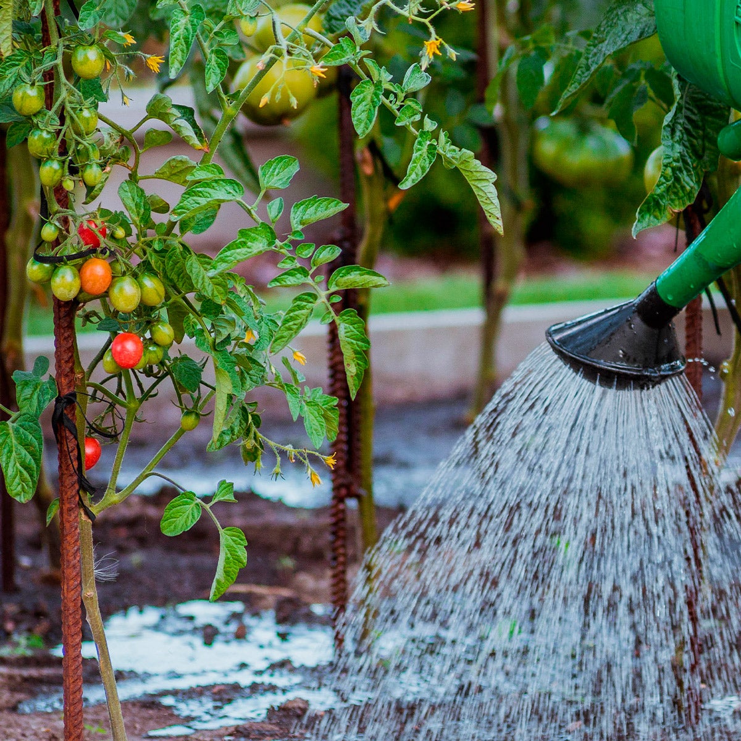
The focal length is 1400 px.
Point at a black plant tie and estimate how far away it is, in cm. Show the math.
Position in the image: (71, 430)
Edge pixels: (58, 397), (92, 522)
Apparent span = sqrt((92 - 58)^2 + (522 - 397)^2) = 130 px
Real span: about 10.9 cm
Depth = focal length * real span / apparent span = 1400 * 10.9 / 130 = 117.4 cm
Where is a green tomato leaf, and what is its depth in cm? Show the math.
Position in the image: (683, 154)
Edge pixels: (634, 236), (705, 93)
Apparent span = sqrt((705 - 634)^2 + (236 - 93)^2) = 160 px
Real span: about 14.8 cm
Depth = focal length * real span / apparent span = 1400 * 14.8 / 160 = 129.5 cm
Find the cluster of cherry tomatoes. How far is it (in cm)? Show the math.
Position in the image: (75, 129)
Edge pixels: (62, 184), (76, 47)
Apparent span = sqrt((76 - 62)^2 + (184 - 47)^2) = 138 px
Real span: about 11.2 cm
Depth = focal length * real span / apparent span = 1400 * 11.2 / 138 = 113.6 cm
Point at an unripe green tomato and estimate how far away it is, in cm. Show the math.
Position in the image: (265, 85)
Edge pixels: (234, 89), (315, 89)
Apparent span = 315 - 234 = 81 px
Real span: about 9.1 cm
Depth = focal length * real span / apparent span = 1400 * 9.1 / 81 = 157.3 cm
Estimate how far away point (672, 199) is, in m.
1.281
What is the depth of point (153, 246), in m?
1.165
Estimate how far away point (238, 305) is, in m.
1.179
